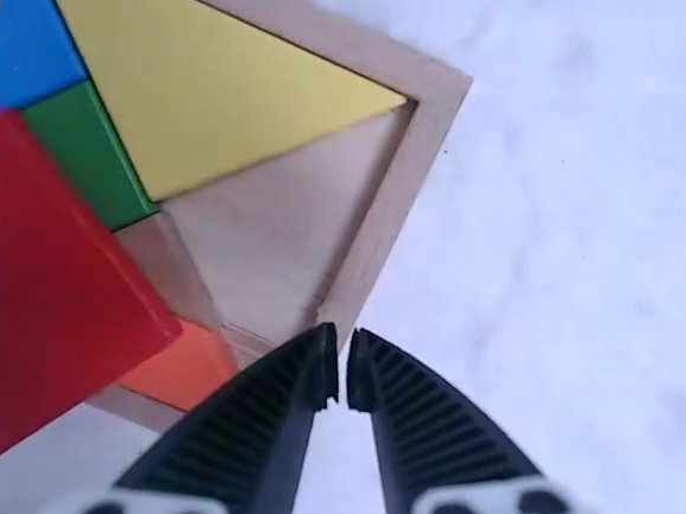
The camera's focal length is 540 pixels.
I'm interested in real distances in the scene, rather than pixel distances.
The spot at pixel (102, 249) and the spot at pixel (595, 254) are 5.2 inches apart.
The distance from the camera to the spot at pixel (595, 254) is 5.8 inches.
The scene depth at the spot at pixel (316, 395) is 4.7 inches.
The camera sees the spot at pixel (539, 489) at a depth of 3.1 inches.
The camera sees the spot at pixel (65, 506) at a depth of 2.9 inches.
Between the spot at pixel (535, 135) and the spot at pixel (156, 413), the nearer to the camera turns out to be the spot at pixel (535, 135).
